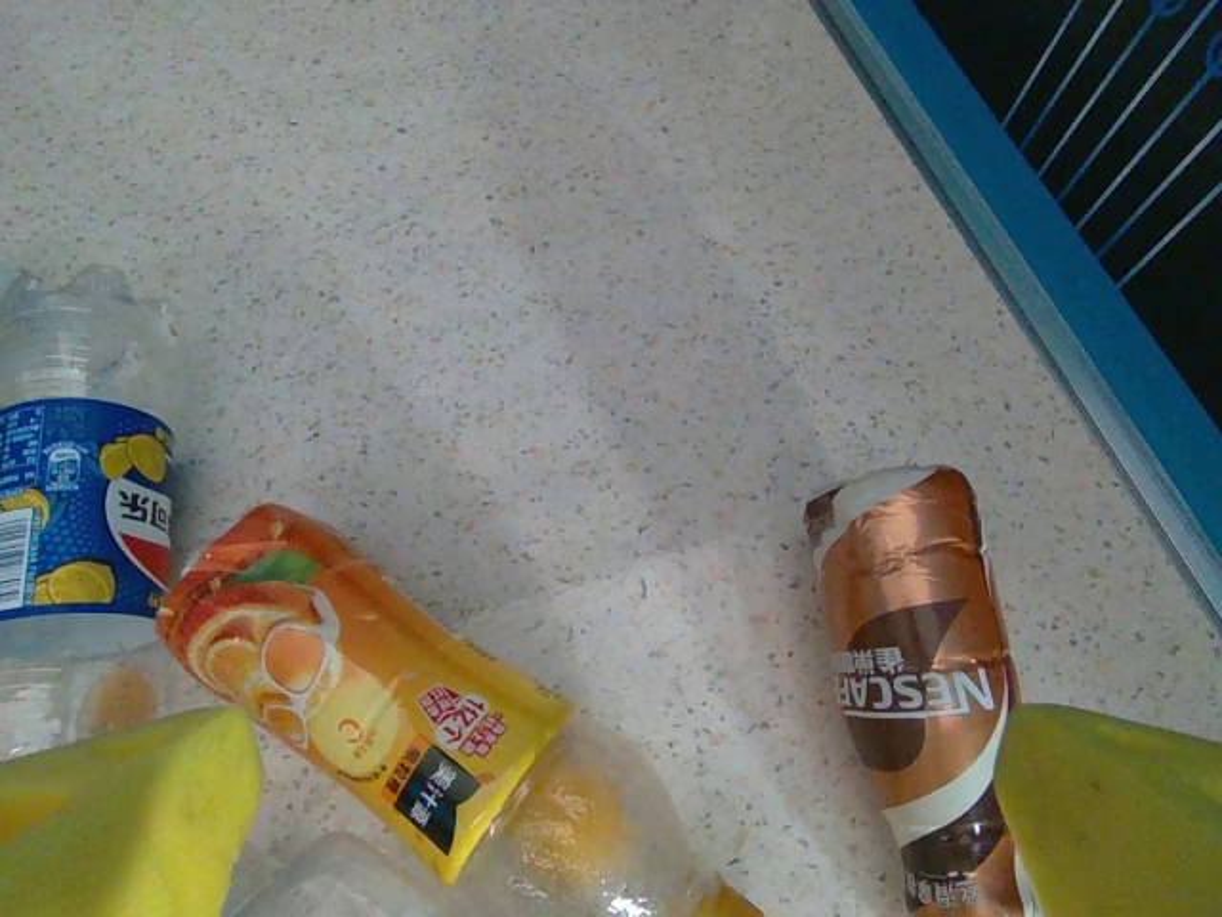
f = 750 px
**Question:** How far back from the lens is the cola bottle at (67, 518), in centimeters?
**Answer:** The z-distance from the camera to the cola bottle at (67, 518) is 24.0 cm.

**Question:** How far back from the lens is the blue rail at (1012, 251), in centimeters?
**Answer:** The z-distance from the camera to the blue rail at (1012, 251) is 35.2 cm.

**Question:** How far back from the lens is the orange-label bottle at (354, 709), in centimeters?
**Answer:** The z-distance from the camera to the orange-label bottle at (354, 709) is 21.4 cm.

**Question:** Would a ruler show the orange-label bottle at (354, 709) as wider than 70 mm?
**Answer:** no

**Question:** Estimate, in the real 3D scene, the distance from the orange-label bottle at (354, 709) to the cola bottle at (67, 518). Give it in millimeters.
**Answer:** Taking depth into account, the orange-label bottle at (354, 709) and the cola bottle at (67, 518) are 119 mm apart.

